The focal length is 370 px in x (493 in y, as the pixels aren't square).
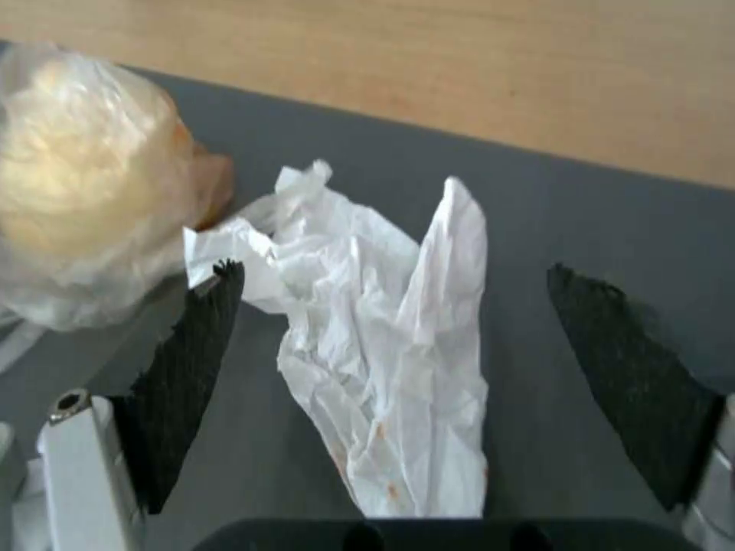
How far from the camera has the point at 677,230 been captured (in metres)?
0.194

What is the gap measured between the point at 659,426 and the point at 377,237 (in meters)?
0.101

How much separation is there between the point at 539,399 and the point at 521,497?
0.101 ft

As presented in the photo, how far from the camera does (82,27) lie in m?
0.292

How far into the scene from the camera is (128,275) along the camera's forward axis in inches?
5.84

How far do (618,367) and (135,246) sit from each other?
16.4cm

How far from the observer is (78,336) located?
15.4cm

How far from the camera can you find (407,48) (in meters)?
0.289

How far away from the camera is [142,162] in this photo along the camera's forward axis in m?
0.140

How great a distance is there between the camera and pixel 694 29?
32.3 centimetres

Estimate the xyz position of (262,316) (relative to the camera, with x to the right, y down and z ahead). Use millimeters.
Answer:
(-45, 13, 161)

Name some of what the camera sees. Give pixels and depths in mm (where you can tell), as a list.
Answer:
- white tissue wad (391,345)
- tub (85,184): 136 mm

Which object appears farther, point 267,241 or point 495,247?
point 495,247

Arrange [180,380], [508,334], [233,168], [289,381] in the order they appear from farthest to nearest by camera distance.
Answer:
[233,168], [508,334], [289,381], [180,380]

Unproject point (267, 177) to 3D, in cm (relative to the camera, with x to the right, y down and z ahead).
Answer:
(-5.6, -4.2, 20.6)

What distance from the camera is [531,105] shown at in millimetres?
252

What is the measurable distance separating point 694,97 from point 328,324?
0.986 feet
